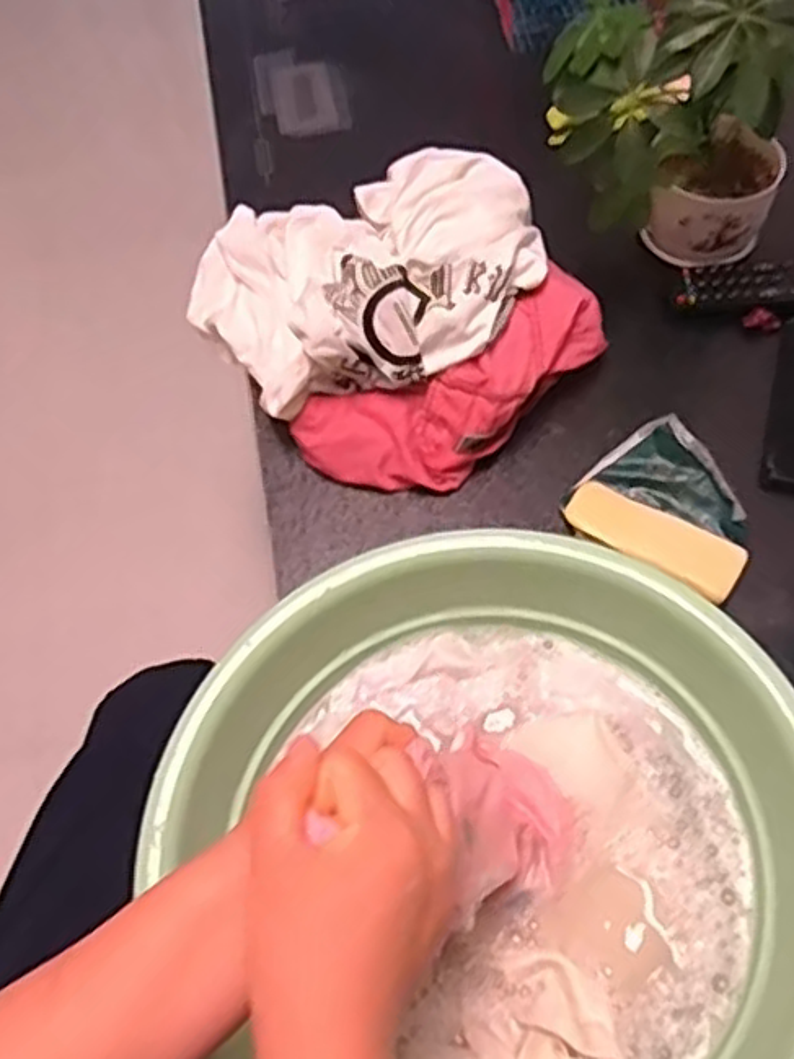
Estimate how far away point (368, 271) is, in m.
0.69
